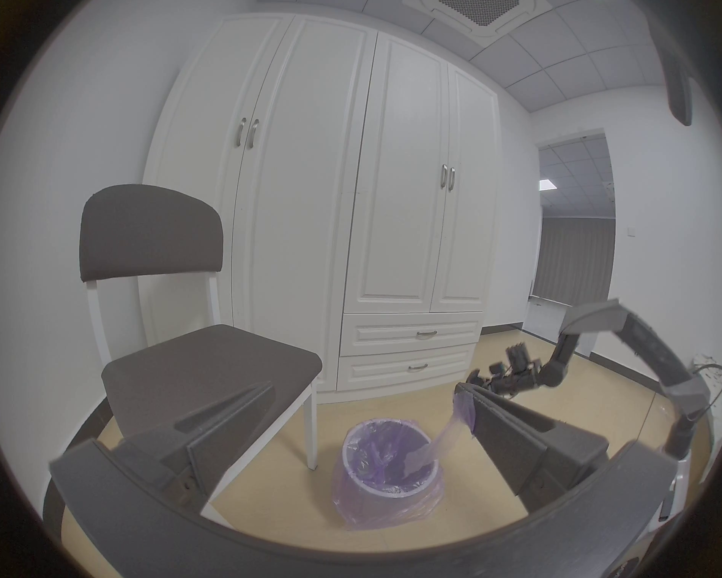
The point at x=378, y=367 is at a depth of 0.845 m.
Of the point at x=382, y=277 and the point at x=256, y=272, the lower depth value goes to the point at x=256, y=272.
The nearer to the camera, of the point at x=191, y=373 and the point at x=434, y=128, is the point at x=191, y=373.
Depth comparison of the point at x=226, y=170 and the point at x=368, y=316: the farther is the point at x=368, y=316.
The segment joining the point at x=226, y=170 and the point at x=378, y=367 has a length of 0.965 m.
